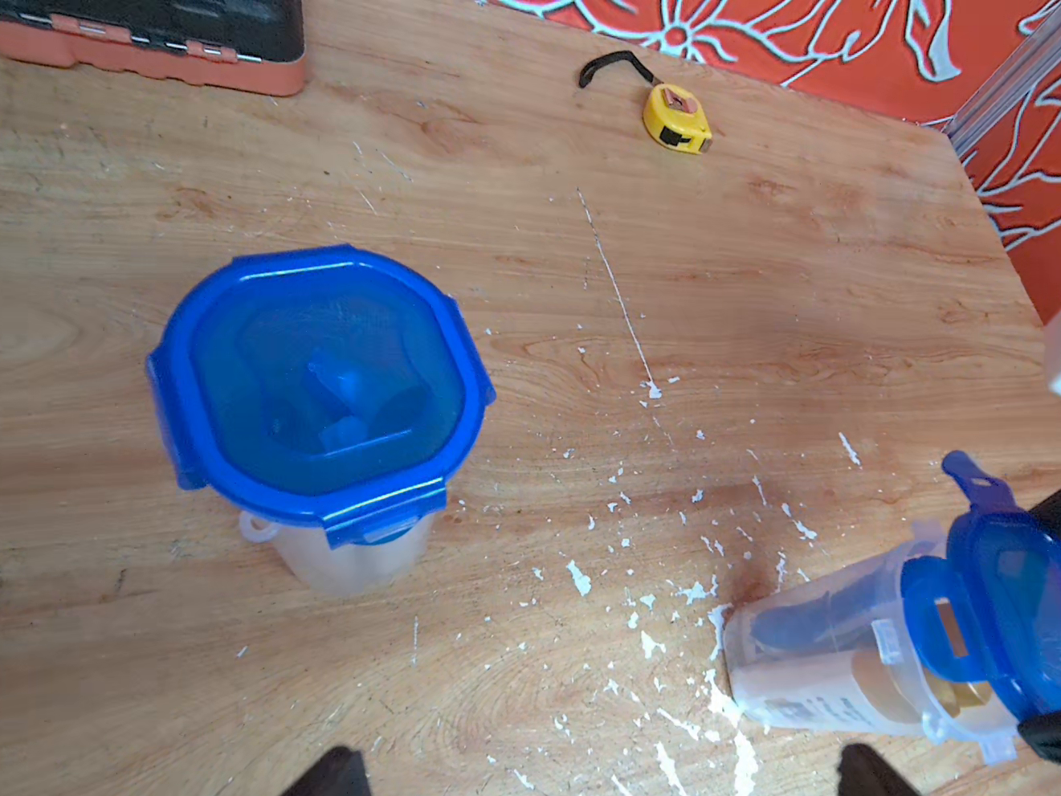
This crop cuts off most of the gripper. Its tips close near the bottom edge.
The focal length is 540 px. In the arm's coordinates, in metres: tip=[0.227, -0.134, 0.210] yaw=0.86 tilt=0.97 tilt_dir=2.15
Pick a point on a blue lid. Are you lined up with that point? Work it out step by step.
Blue lid: pixel (1024, 617)
Spot straight below the gripper: (454, 753)
Offset right in the picture ≈ 0.171 m
Offset up in the picture ≈ 0.040 m
Picture right, in the arm's axes = (cos(yaw), sin(yaw)) = (cos(0.86), sin(0.86)) = (0.652, 0.758)
Picture up, in the arm's axes = (-sin(yaw), cos(yaw)) = (-0.758, 0.652)
Move = offset right × picture right + offset up × picture up = 0.171 × (0.652, 0.758) + 0.040 × (-0.758, 0.652) = (0.081, 0.156) m
Goal = tip + move = (0.227, -0.134) + (0.081, 0.156) = (0.308, 0.022) m
Length of the move = √(0.081² + 0.156²) = 0.176 m
Lined up (within 0.02 m)? 0.176 ≥ 0.02, so no
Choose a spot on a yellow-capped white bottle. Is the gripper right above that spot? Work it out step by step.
Yellow-capped white bottle: pixel (825, 706)
Spot straight below the gripper: (454, 753)
Offset right in the picture ≈ 0.159 m
Offset up in the picture ≈ 0.017 m
Picture right, in the arm's axes = (cos(yaw), sin(yaw)) = (cos(0.86), sin(0.86)) = (0.652, 0.758)
Picture up, in the arm's axes = (-sin(yaw), cos(yaw)) = (-0.758, 0.652)
Move = offset right × picture right + offset up × picture up = 0.159 × (0.652, 0.758) + 0.017 × (-0.758, 0.652) = (0.091, 0.132) m
Goal = tip + move = (0.227, -0.134) + (0.091, 0.132) = (0.318, -0.002) m
Length of the move = √(0.091² + 0.132²) = 0.160 m
Lined up (within 0.02 m)? 0.160 ≥ 0.02, so no
